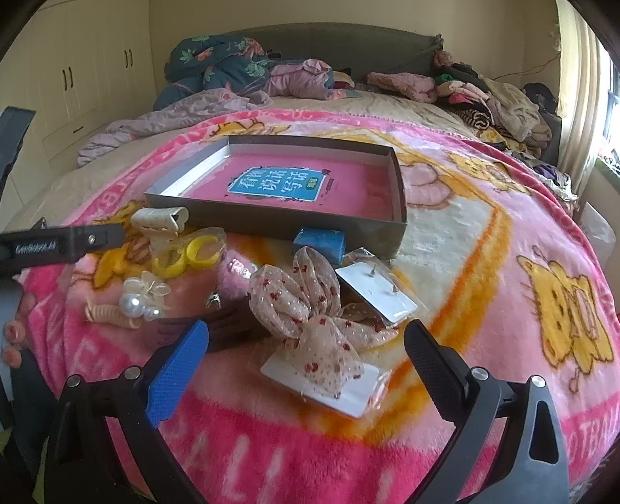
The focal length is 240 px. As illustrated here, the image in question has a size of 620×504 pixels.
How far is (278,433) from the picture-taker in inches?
4.75

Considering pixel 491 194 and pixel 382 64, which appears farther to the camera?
pixel 382 64

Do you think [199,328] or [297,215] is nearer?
[199,328]

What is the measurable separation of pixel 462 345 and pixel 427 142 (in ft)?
1.783

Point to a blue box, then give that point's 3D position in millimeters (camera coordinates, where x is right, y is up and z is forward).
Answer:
(318,240), at (7, 10, 202)

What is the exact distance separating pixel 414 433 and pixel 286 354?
10.2 cm

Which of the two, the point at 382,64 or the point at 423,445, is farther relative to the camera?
the point at 382,64

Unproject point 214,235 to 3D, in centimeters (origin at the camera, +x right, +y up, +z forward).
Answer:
(-9.2, 1.6, 22.3)

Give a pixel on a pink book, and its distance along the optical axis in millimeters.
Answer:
[281, 185], 318 millimeters

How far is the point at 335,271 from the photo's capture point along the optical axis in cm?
18.8

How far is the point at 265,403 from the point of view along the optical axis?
0.135m

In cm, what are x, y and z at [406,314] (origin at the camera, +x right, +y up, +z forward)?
(6.9, -4.5, 16.1)

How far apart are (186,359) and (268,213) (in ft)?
0.512

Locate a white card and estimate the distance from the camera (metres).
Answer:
[354, 396], 0.125 metres

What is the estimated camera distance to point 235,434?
4.63 inches

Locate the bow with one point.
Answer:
[312, 311]

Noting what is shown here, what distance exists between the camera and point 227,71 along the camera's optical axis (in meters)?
0.960

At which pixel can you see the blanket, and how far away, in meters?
(487, 240), 0.239 meters

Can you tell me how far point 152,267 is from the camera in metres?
0.202

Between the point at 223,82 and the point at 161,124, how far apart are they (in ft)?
1.456

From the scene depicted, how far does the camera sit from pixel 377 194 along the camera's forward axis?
30.6 centimetres

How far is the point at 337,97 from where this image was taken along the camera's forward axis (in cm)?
107.5
